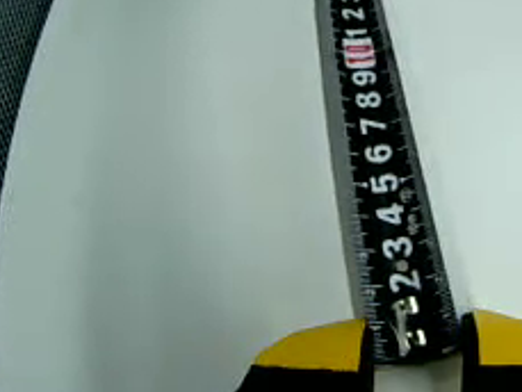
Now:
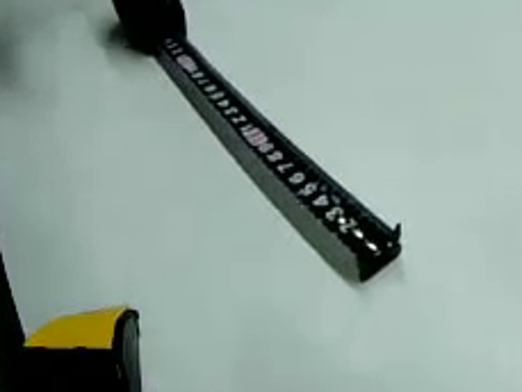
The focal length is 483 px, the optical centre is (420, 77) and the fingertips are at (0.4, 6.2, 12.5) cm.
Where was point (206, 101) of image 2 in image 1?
out of view
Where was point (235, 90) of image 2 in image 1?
out of view
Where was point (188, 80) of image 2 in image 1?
out of view
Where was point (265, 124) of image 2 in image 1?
[380, 38]
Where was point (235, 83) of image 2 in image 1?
out of view
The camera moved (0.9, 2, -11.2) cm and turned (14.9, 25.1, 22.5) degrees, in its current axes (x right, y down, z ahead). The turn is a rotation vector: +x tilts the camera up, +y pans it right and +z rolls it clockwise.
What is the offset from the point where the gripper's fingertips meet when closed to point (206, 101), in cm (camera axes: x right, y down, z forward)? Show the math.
Match in image 1: out of view, so can't triangulate
Depth by eye ≈ 26.6 cm
Right of the camera ≈ -12.7 cm
Down from the camera ≈ 1.4 cm
Offset = (right, down, depth) - fingertips = (-12.7, 1.4, 26.6) - (0.4, 6.2, 12.5) = (-13.1, -4.8, 14.1) cm
Between the fingers? no
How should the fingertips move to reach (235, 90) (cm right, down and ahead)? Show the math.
Match in image 1: out of view, so can't triangulate
Depth by eye ≈ 27.6 cm
Right of the camera ≈ -11.1 cm
Down from the camera ≈ 0.8 cm
Offset = (right, down, depth) - fingertips = (-11.1, 0.8, 27.6) - (0.4, 6.2, 12.5) = (-11.5, -5.4, 15.1) cm
Between the fingers? no
